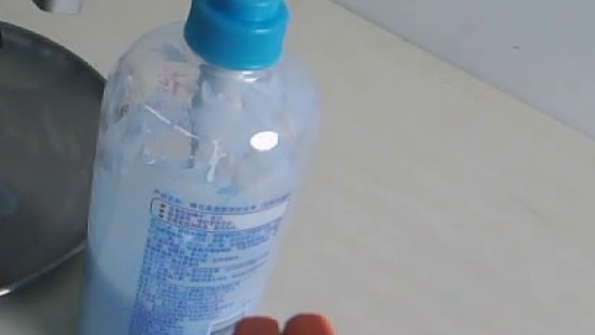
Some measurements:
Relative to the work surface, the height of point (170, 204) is 14.8 centimetres.
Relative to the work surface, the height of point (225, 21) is 20.9 centimetres.
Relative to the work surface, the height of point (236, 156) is 16.9 centimetres.
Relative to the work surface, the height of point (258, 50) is 20.1 centimetres.
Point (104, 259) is 9.4 centimetres above the work surface.
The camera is 34.1 centimetres above the work surface.
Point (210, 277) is 11.1 centimetres above the work surface.
